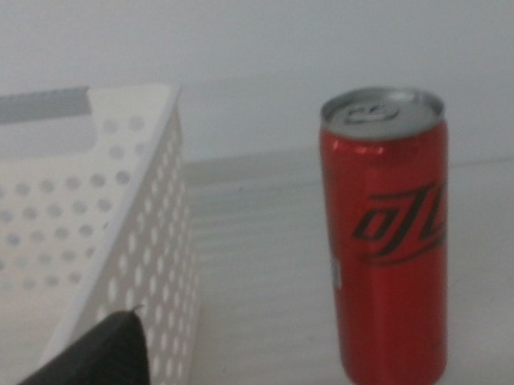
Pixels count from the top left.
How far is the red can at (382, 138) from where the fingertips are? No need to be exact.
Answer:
roughly 0.14 m
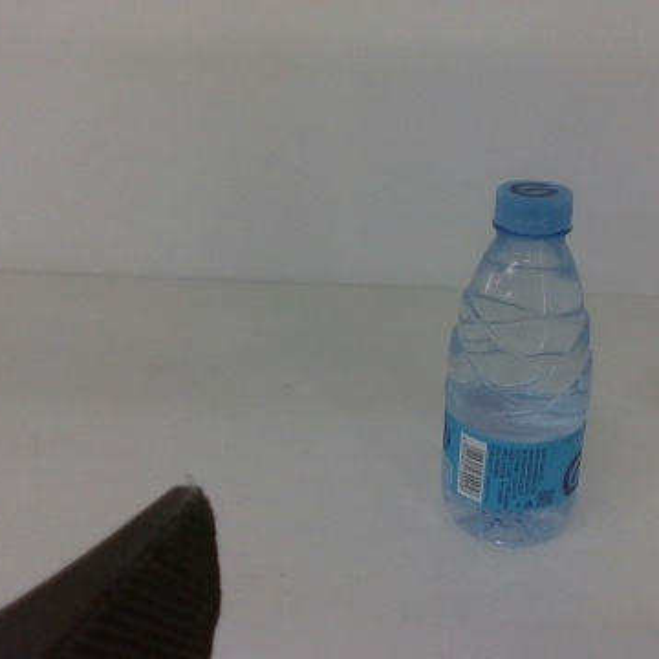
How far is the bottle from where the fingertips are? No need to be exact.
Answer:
roughly 0.23 m
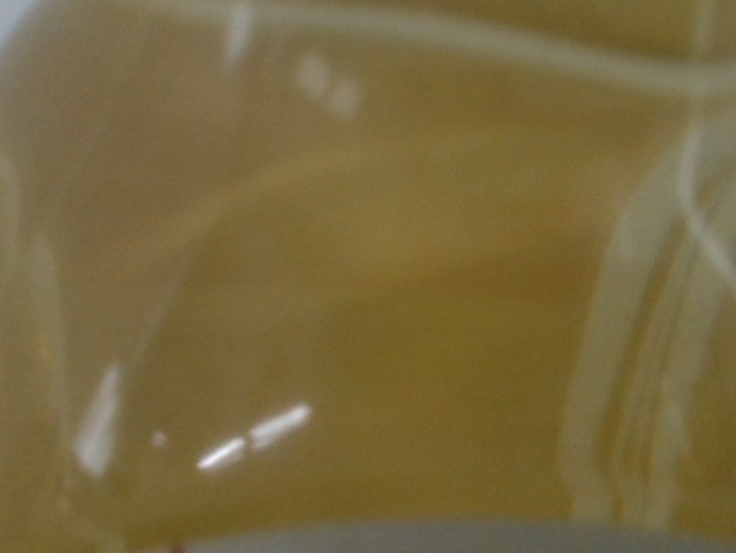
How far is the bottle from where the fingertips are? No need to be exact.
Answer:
roughly 0.15 m
